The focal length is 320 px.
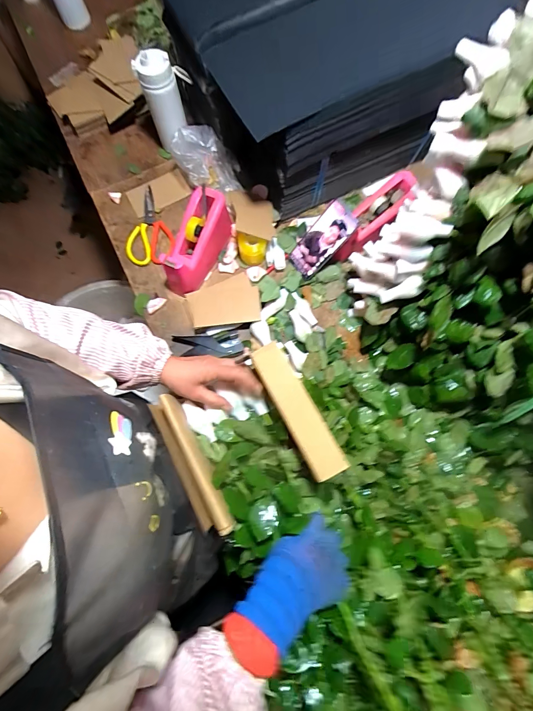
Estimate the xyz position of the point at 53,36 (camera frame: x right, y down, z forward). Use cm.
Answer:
(-63.8, -95.5, 96.5)

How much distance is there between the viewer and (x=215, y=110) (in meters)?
0.688

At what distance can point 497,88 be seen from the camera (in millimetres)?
358

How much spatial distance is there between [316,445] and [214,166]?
2.117ft

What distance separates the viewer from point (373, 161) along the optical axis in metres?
0.706

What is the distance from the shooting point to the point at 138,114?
80.4cm

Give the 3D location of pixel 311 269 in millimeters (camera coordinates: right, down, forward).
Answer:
(97, -183, 691)

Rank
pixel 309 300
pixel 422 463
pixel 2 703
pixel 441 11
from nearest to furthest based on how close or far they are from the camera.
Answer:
pixel 2 703
pixel 422 463
pixel 309 300
pixel 441 11

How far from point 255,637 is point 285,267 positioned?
62.1cm

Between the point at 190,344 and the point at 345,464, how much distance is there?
1.287 ft

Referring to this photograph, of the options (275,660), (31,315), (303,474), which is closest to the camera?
(275,660)

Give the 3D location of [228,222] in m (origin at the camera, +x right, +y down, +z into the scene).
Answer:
(-0.084, -0.292, 0.710)

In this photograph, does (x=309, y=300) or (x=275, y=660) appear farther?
(x=309, y=300)

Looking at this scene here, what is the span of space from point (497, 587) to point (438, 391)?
34.9cm

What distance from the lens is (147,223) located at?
0.756 metres

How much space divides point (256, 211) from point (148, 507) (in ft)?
2.066

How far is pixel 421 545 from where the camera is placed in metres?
0.536

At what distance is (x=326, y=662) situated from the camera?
44.8 centimetres

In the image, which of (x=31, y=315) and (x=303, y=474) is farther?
(x=303, y=474)

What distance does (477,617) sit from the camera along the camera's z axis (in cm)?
54.9

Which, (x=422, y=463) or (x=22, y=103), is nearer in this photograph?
(x=422, y=463)

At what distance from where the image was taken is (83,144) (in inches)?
32.77

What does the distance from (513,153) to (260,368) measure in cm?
39.3
